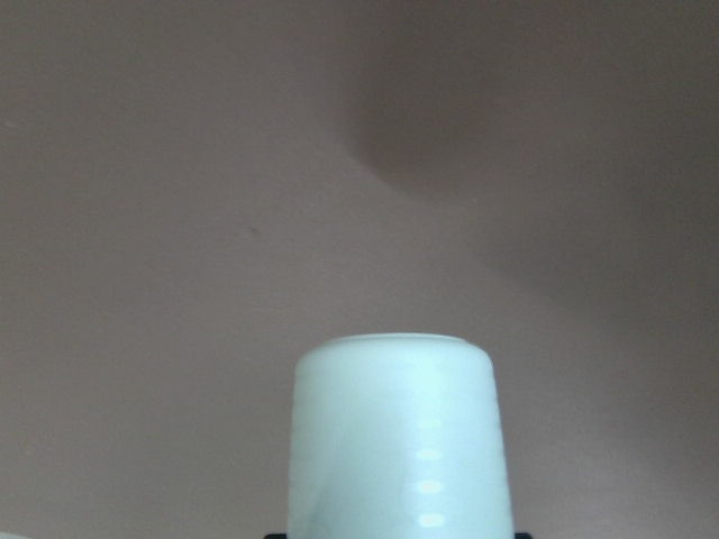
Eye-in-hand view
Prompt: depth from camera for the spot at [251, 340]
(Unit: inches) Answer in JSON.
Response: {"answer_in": 10.0}

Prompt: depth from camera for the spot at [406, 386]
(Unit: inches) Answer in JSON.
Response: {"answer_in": 4.4}

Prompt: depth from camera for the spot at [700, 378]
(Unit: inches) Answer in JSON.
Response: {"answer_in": 10.7}

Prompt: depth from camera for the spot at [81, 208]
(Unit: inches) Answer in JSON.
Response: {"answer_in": 7.1}

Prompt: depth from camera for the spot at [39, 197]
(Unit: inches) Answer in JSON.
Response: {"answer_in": 6.9}

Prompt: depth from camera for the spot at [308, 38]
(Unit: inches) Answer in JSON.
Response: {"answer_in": 5.0}

